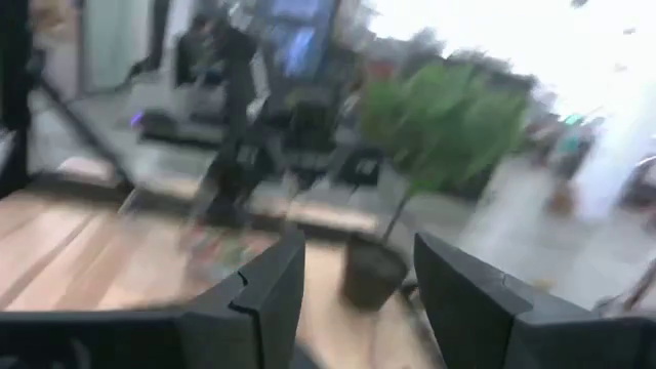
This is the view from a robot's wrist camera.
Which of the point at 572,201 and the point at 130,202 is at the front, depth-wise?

the point at 130,202

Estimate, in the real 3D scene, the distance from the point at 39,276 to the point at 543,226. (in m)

5.77 meters

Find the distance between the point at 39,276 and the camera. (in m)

0.45 meters

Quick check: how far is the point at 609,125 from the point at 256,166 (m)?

5.47 meters

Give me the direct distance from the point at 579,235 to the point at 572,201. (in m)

0.65 meters

